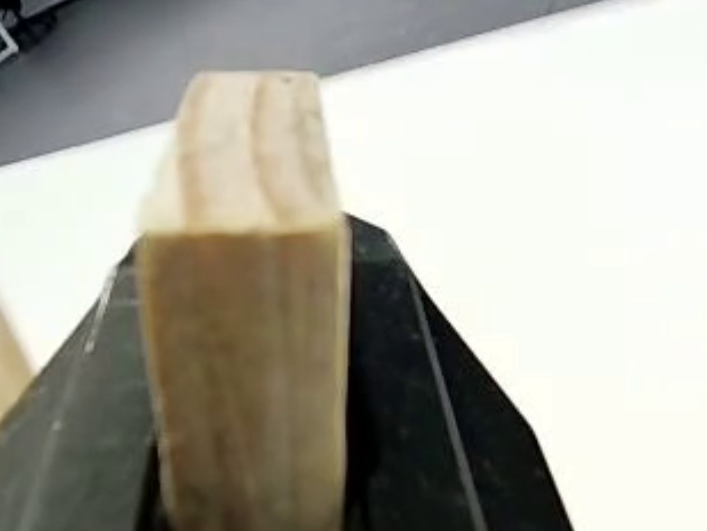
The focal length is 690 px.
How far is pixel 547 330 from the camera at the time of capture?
238 millimetres

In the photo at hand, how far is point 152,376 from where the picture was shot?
2.22 inches

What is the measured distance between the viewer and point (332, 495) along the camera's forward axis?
0.061 m

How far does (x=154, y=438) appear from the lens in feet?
0.192

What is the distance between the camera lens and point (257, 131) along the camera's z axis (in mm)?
67

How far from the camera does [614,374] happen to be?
0.218m

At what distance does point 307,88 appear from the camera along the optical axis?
0.250 feet

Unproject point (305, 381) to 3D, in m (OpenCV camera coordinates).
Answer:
(-0.004, 0.009, 0.057)

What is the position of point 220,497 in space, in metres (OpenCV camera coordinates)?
(-0.011, 0.019, 0.059)

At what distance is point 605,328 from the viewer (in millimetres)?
231

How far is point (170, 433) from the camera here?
58 millimetres
